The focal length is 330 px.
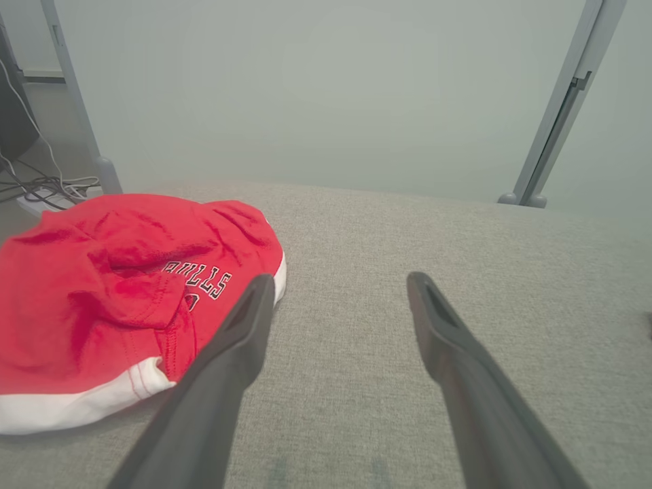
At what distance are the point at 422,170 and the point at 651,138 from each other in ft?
1.592

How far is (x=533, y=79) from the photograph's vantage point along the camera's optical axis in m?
0.616

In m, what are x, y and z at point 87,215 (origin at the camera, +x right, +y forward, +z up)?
(-0.183, 0.263, 0.022)

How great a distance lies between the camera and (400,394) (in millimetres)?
186

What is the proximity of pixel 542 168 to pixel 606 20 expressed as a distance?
286mm

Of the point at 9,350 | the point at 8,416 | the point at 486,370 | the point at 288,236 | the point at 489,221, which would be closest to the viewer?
the point at 486,370

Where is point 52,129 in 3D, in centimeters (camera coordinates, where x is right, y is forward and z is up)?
(-138.0, 173.3, 58.3)

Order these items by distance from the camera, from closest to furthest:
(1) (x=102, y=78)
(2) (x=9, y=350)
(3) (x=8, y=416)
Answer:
(3) (x=8, y=416), (2) (x=9, y=350), (1) (x=102, y=78)

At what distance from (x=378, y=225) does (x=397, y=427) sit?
212 mm

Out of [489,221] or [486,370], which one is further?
[489,221]

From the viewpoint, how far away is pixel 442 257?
0.970 ft

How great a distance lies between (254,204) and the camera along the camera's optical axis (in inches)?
15.24

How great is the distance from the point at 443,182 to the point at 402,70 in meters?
0.253

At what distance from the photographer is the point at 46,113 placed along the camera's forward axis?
6.226 ft

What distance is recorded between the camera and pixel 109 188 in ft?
2.818

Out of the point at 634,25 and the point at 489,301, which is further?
the point at 634,25

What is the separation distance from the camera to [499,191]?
75.2 centimetres

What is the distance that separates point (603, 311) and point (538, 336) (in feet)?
0.239

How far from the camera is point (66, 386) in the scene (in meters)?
0.179

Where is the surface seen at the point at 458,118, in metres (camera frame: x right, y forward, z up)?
(0.270, 0.672, 0.258)

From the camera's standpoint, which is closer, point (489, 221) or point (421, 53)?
point (489, 221)

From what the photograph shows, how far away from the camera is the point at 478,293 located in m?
0.256

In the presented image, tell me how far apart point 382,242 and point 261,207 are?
0.146m
